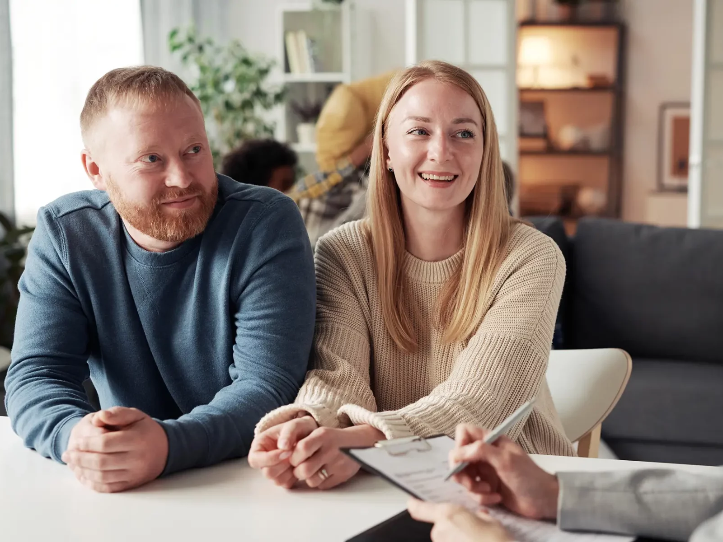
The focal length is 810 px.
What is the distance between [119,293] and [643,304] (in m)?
2.17

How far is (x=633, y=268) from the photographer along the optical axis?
9.67ft

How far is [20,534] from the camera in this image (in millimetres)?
842

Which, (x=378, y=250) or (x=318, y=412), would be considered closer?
(x=318, y=412)

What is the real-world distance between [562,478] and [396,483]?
0.17 metres

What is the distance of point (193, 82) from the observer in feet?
16.2

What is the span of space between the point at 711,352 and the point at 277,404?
221cm

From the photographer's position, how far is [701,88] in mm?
4127

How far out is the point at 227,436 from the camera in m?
1.06

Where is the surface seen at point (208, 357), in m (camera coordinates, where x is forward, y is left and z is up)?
(1.27, 0.24, -0.14)

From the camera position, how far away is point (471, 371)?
1207 mm

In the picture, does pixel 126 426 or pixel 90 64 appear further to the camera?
pixel 90 64

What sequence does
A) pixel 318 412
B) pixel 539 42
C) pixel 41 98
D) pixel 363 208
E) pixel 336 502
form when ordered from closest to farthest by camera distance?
1. pixel 336 502
2. pixel 318 412
3. pixel 363 208
4. pixel 41 98
5. pixel 539 42

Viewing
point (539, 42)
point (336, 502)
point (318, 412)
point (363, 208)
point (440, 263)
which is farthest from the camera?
point (539, 42)

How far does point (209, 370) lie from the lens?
1.28 meters

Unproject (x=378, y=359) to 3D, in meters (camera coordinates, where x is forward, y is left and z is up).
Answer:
(1.39, -0.03, -0.15)

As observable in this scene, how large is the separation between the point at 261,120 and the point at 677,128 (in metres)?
3.25

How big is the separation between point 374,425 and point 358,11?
14.8 ft

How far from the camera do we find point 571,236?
3.17 meters

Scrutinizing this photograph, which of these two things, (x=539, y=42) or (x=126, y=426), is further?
(x=539, y=42)

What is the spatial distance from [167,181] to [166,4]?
12.9 ft

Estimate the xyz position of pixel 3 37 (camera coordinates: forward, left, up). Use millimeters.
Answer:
(3670, 1634, 1065)

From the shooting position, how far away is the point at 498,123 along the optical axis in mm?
4239
